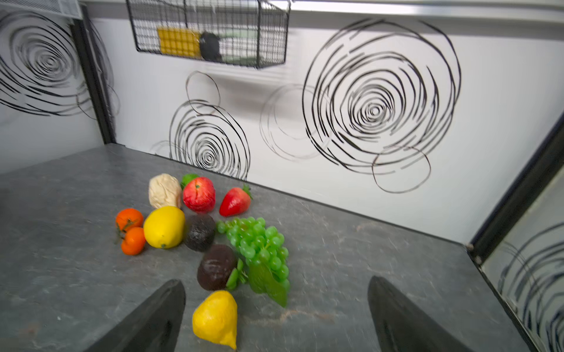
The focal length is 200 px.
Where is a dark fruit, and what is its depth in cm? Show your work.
Position in the image: (218, 263)
Edges: (201, 260), (230, 275)
Apparent span = sqrt((230 - 201)^2 + (275 - 260)^2) = 33 px
Actual span ≈ 4.7 cm
Depth = focal length * actual span / apparent span = 200 * 4.7 / 33 = 28.5 cm
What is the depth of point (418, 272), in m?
0.378
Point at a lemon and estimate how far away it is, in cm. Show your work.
Position in the image: (214, 318)
Edges: (192, 318), (236, 320)
Apparent span = sqrt((236 - 192)^2 + (320 - 318)^2) = 44 px
Actual span ≈ 5.2 cm
Depth = focal length * actual span / apparent span = 200 * 5.2 / 44 = 23.6 cm
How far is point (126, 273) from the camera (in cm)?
31.6
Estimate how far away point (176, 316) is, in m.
0.087
